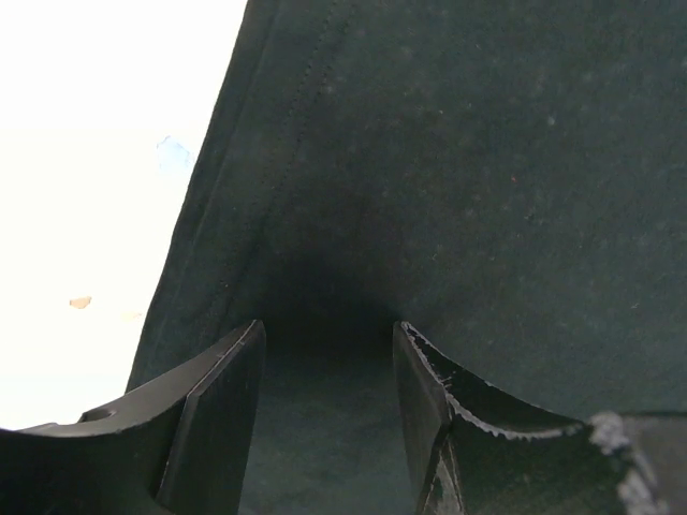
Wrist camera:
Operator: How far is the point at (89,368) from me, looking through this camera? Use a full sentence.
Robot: The range from the camera to the point at (89,368) is 154 mm.
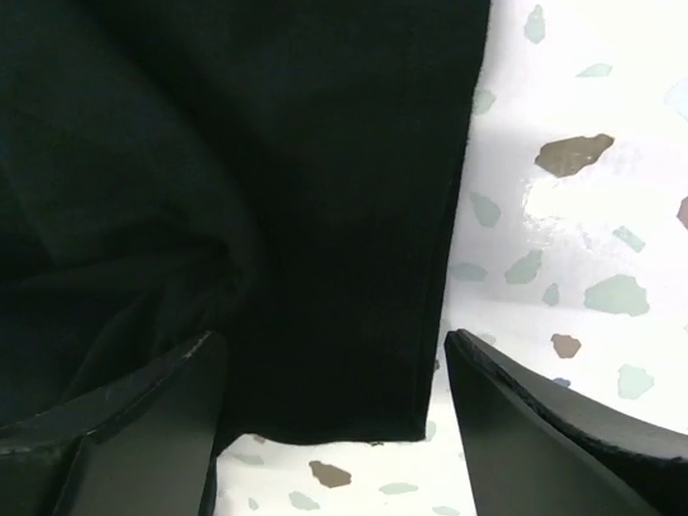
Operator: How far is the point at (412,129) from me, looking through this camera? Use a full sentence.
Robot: The range from the camera to the point at (412,129) is 141 mm.
